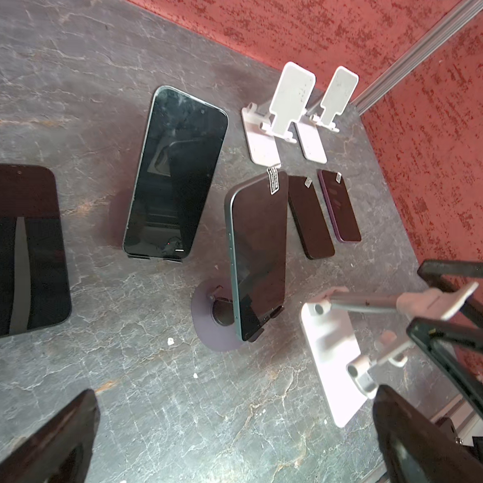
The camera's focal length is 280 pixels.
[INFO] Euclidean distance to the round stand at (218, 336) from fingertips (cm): 24
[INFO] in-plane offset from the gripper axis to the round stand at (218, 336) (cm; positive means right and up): (-2, -15)
